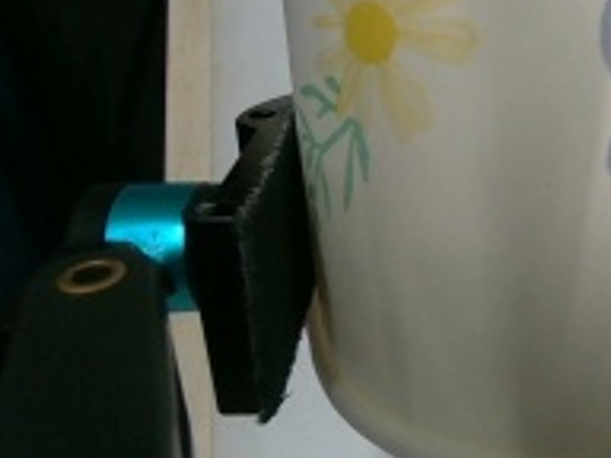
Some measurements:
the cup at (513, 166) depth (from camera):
0.070m
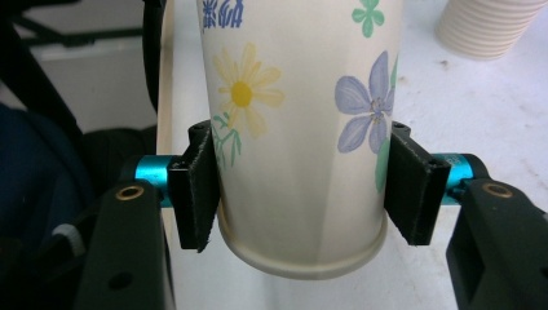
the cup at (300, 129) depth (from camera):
0.073m
